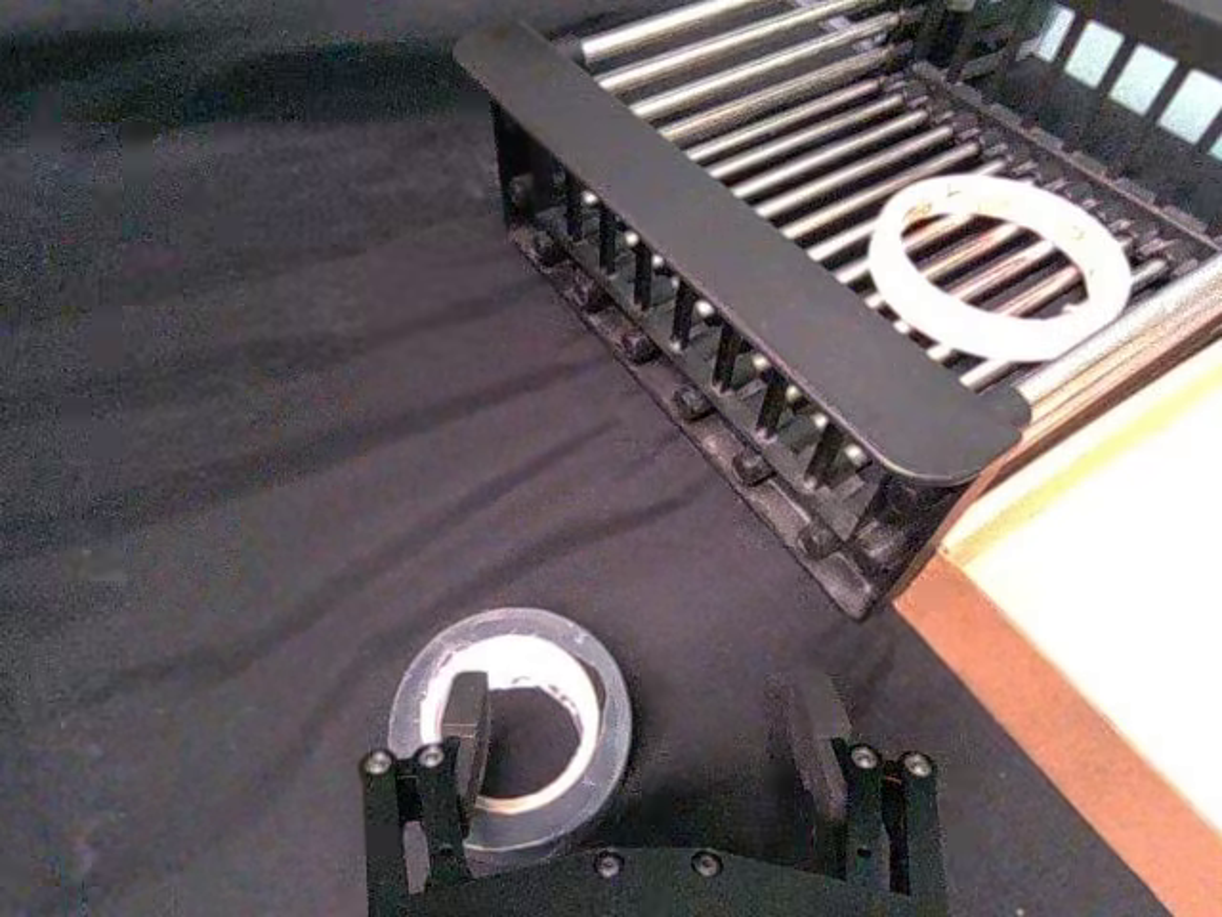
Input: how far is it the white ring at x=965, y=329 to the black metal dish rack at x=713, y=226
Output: 12.3 cm.
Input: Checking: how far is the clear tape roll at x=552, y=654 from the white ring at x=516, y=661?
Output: 1.3 cm.
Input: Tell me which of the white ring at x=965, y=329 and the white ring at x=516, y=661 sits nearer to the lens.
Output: The white ring at x=516, y=661.
